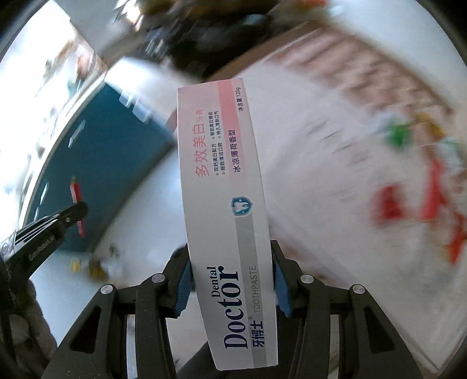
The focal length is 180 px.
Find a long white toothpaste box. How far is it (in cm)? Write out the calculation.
Pixel: (224, 207)
Endpoints: (186, 230), (267, 220)
Apparent span = sqrt((267 - 186)^2 + (230 - 220)^2) = 82 px
Real span: about 4.3 cm
Distance from the camera = focal length * real span / apparent span = 180 * 4.3 / 82 = 9.4 cm
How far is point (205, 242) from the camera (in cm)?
9.3
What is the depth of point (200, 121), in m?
0.10
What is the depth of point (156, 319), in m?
0.05
